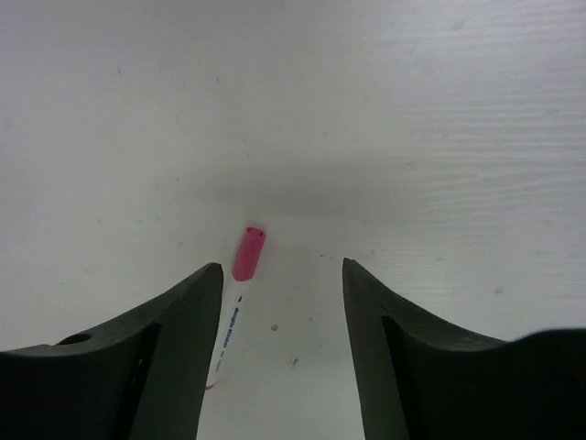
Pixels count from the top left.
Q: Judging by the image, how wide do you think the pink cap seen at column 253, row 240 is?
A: 0.5 inches
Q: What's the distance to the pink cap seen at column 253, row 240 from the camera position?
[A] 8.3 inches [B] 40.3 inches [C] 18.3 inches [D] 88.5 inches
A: [A] 8.3 inches
